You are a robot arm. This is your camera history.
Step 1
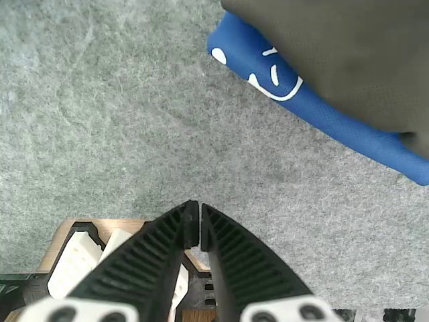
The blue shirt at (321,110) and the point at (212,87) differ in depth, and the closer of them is the blue shirt at (321,110).
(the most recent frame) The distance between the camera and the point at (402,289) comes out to 27.5 cm.
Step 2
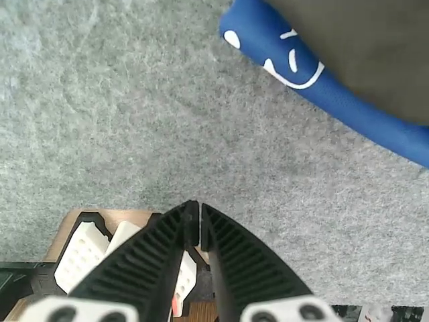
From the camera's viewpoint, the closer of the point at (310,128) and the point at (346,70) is the point at (346,70).
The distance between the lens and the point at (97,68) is 18.8 cm.
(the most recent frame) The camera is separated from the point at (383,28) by 11.3 cm.
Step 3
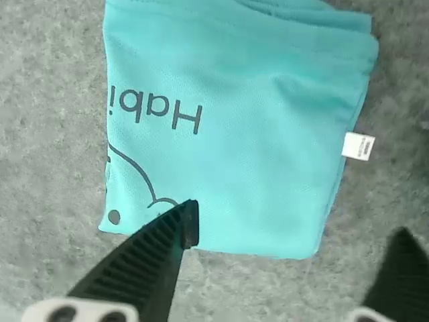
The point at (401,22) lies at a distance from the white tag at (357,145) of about 7.4 cm.
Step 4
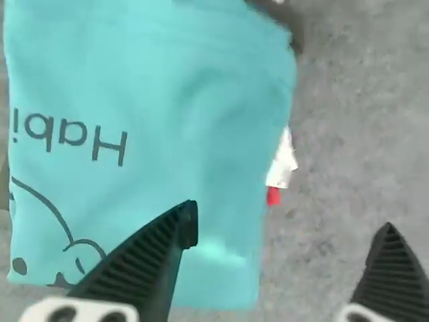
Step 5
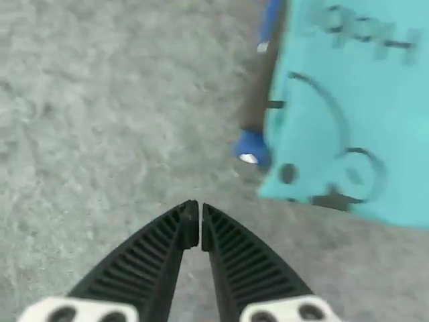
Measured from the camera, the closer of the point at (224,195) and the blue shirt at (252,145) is the blue shirt at (252,145).
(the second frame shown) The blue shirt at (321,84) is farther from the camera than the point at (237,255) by 4.1 cm.
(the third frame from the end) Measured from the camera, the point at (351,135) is 19.3 cm away.
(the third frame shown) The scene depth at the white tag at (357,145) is 19.5 cm.
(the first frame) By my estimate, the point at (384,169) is 22.9 cm from the camera.
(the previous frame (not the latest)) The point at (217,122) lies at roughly 20.8 cm from the camera.
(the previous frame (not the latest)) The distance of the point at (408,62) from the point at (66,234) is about 30.4 cm.
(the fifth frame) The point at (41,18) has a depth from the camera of 23.0 cm.
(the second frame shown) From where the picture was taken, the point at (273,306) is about 7.6 cm away.
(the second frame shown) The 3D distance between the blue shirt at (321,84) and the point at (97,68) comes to 13.3 cm.
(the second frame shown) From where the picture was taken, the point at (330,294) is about 26.9 cm away.
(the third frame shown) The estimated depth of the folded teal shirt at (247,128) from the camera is 20.0 cm.
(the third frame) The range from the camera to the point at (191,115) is 20.0 cm.
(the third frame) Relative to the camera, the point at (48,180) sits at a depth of 23.0 cm.
